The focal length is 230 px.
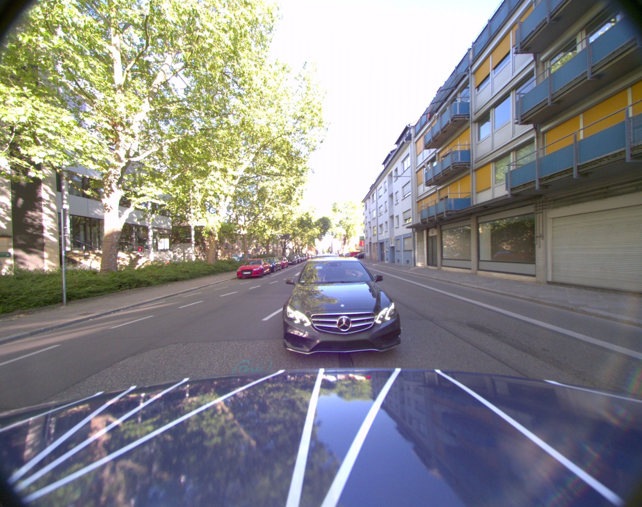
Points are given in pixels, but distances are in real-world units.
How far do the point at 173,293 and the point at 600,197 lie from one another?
1654cm

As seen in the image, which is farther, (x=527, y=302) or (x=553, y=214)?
(x=553, y=214)

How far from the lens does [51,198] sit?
13.9 m

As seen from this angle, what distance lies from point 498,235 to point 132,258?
96.8 ft

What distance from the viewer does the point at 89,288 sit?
8670mm

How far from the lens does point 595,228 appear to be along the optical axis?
7.32m

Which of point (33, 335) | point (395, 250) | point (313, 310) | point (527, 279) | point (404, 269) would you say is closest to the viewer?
point (313, 310)

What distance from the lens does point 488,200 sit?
1203 centimetres

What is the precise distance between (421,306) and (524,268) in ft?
21.6

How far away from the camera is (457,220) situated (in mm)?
14373

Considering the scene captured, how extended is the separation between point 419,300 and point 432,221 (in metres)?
9.46

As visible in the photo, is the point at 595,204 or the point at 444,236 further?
the point at 444,236

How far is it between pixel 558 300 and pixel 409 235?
16564 millimetres

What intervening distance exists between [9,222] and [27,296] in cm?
979

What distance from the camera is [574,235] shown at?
789cm

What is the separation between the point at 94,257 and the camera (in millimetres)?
16517

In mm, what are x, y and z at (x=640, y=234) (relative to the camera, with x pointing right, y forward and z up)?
(8827, 6247, 604)

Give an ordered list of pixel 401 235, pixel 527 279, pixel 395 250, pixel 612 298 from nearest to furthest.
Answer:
pixel 612 298 < pixel 527 279 < pixel 401 235 < pixel 395 250

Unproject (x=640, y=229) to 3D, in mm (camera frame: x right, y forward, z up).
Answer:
(8822, 6240, 740)

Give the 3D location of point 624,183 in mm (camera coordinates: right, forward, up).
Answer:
(8683, 6476, 2076)

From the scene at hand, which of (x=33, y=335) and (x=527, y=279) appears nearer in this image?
(x=33, y=335)

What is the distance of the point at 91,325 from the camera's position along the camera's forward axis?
623cm

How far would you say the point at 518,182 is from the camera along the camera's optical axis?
330 inches
